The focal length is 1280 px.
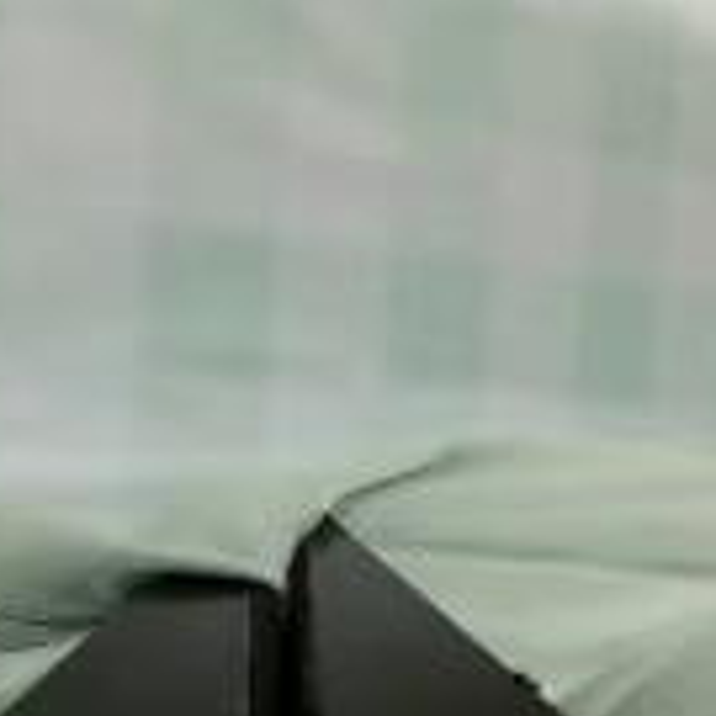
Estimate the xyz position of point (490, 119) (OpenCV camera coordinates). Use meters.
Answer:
(0.039, -0.070, 0.377)

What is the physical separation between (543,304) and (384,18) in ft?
0.328

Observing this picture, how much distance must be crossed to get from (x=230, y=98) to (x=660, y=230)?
167mm

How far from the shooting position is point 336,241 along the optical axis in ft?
1.130

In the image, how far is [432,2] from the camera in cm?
36.2

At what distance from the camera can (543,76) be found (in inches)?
15.28

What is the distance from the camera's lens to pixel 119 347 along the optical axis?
0.306m

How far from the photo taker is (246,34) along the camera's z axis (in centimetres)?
32.6

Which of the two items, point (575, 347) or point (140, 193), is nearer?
point (140, 193)

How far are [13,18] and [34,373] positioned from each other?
82 mm

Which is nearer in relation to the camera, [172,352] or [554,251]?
[172,352]

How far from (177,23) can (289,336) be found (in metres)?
0.084

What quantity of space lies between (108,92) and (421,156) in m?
0.098

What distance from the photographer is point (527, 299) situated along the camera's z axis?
387mm

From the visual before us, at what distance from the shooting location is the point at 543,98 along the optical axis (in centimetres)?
38.8

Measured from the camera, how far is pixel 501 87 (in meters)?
0.378

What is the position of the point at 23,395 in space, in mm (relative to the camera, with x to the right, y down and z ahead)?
(-77, 9, 291)

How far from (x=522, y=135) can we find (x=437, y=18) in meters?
0.045

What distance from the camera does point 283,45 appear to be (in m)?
0.333

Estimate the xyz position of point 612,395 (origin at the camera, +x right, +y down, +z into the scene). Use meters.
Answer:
(0.081, 0.012, 0.411)
